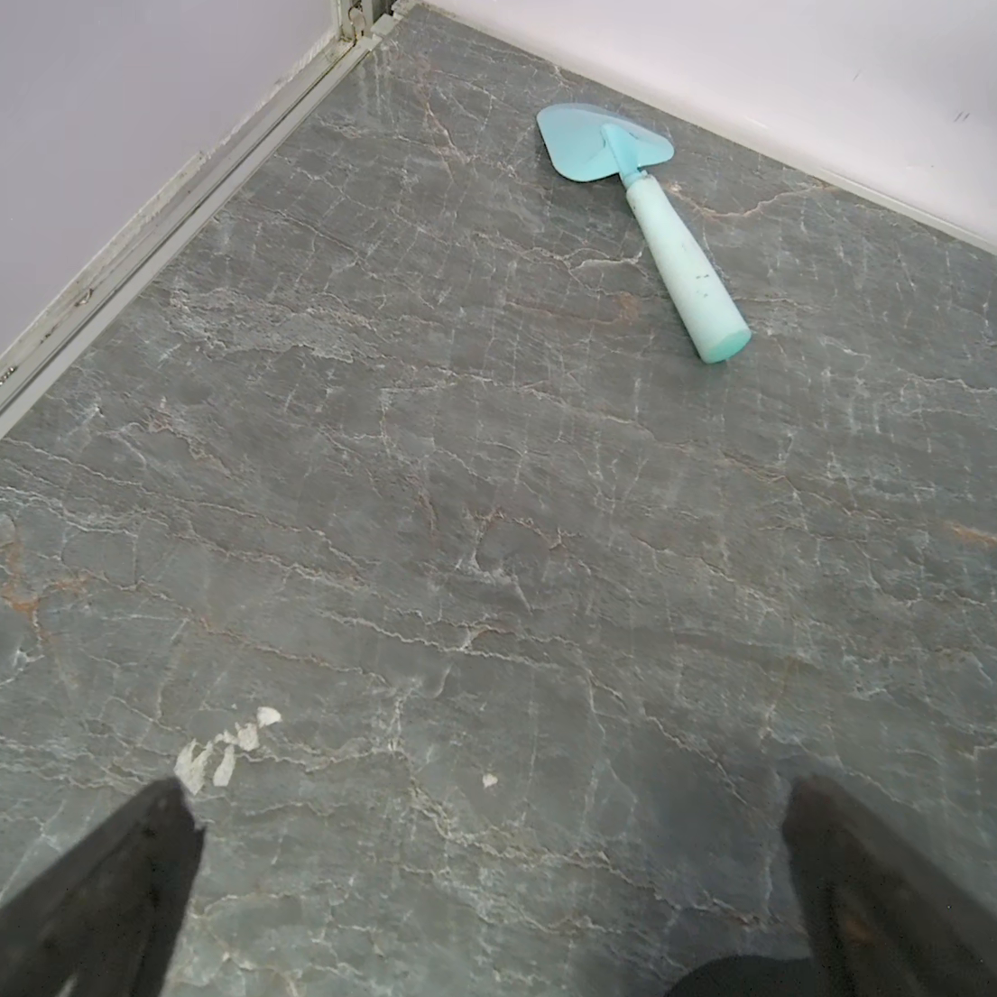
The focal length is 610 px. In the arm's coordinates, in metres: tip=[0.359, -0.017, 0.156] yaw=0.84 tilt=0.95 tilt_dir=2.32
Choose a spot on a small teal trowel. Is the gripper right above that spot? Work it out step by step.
Small teal trowel: at (598, 146)
Going straight down, the gripper lands at: (428, 812)
Gap right in the picture ≈ 0.083 m
Gap up in the picture ≈ 0.309 m
Picture right, in the arm's axes = (cos(yaw), sin(yaw)) = (cos(0.84), sin(0.84)) = (0.667, 0.745)
Picture up, in the arm's axes = (-sin(yaw), cos(yaw)) = (-0.745, 0.667)
Move = gap right · picture right + gap up · picture up = 0.083 · (0.667, 0.745) + 0.309 · (-0.745, 0.667) = (-0.175, 0.268) m
Target = tip + move = (0.359, -0.017) + (-0.175, 0.268) = (0.184, 0.251) m
Distance to move = √((-0.175)² + 0.268²) = 0.320 m
Lined up (within 0.02 m)? 0.320 ≥ 0.02, so no
